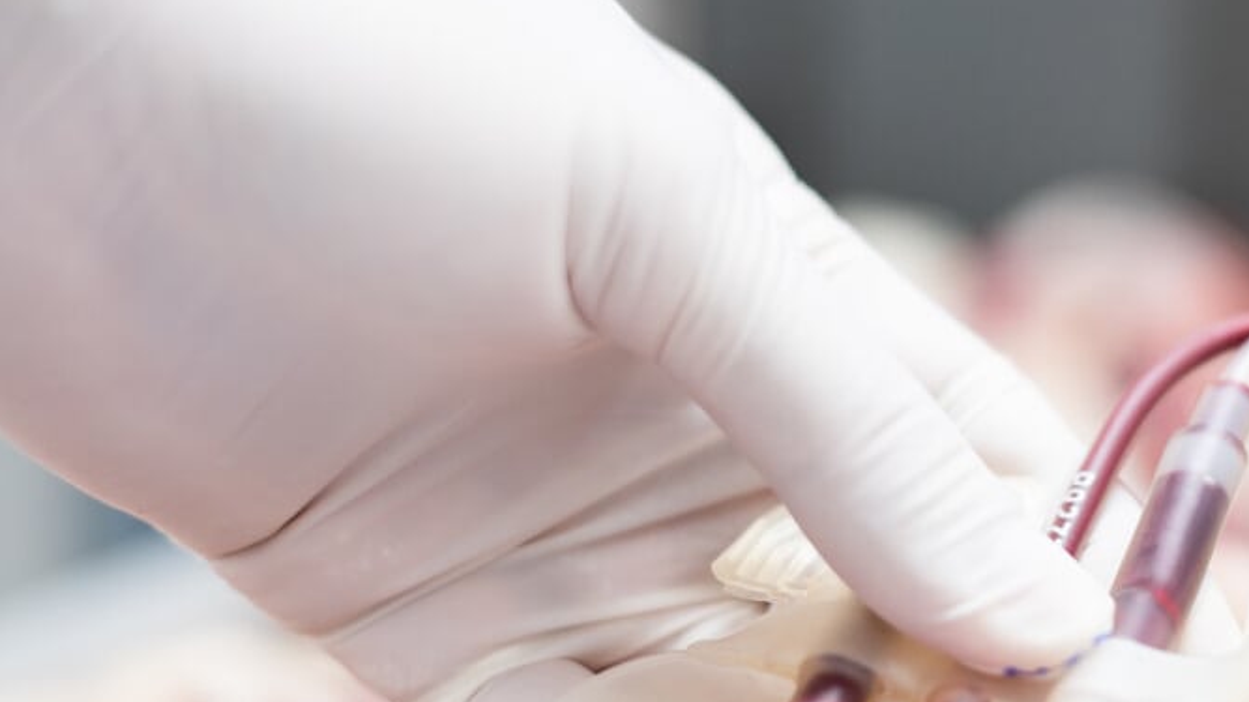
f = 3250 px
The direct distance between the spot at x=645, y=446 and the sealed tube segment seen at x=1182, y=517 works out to 2.4 inches.
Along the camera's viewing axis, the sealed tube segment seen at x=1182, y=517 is 13.7 inches out.
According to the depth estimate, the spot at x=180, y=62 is 12.4 inches from the camera.
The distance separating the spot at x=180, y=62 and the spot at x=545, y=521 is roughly 2.7 inches.
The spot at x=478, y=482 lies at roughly 14.0 inches from the camera.
